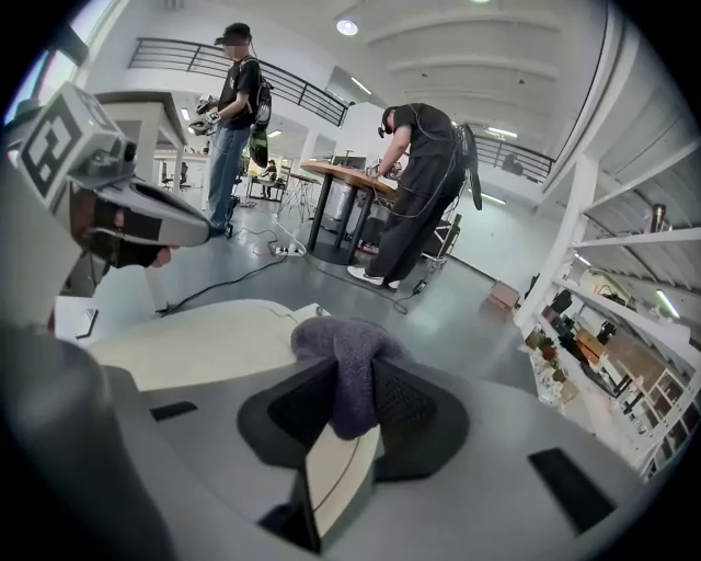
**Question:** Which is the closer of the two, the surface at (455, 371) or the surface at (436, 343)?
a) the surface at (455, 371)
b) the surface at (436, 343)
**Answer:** a

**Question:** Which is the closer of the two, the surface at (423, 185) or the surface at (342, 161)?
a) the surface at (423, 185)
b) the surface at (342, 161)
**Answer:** a

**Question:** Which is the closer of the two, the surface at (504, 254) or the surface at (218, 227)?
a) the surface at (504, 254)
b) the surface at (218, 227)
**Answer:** b

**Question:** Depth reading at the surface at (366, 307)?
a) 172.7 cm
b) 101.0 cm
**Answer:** b

